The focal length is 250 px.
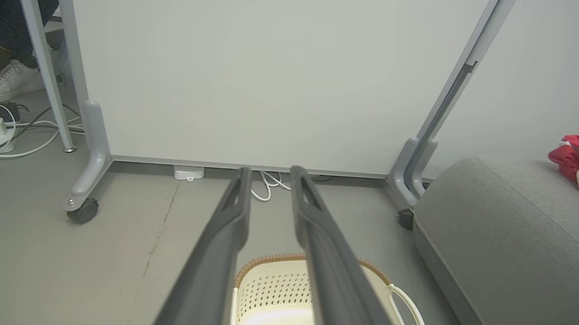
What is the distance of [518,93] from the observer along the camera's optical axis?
79.0 cm

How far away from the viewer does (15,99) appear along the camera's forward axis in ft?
3.152

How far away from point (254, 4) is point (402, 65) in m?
0.421

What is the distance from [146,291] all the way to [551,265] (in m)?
0.717

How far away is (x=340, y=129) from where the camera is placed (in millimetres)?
770

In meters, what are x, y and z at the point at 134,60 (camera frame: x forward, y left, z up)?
(0.558, 0.365, 0.241)

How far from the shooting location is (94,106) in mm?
597

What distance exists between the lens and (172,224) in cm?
64.0

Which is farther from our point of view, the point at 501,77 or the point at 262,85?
the point at 501,77

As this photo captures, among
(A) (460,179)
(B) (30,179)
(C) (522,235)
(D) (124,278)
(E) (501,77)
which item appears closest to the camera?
(C) (522,235)

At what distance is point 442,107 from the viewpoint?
79.2 centimetres

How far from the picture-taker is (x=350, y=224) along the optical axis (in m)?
0.784

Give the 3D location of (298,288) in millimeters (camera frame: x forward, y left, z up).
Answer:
(512, -19, -257)

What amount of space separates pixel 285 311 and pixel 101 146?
0.633 metres

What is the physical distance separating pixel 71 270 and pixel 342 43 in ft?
2.631

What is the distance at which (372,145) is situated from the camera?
0.828 meters

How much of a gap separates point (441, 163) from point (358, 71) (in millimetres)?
524

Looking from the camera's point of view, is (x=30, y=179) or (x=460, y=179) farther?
(x=30, y=179)

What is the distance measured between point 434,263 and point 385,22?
23.70 inches

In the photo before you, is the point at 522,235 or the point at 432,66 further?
the point at 432,66

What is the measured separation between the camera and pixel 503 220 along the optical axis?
47.0cm

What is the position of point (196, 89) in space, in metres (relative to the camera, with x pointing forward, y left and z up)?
(0.623, 0.238, 0.188)

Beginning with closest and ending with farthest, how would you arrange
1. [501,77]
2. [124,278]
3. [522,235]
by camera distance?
1. [522,235]
2. [124,278]
3. [501,77]
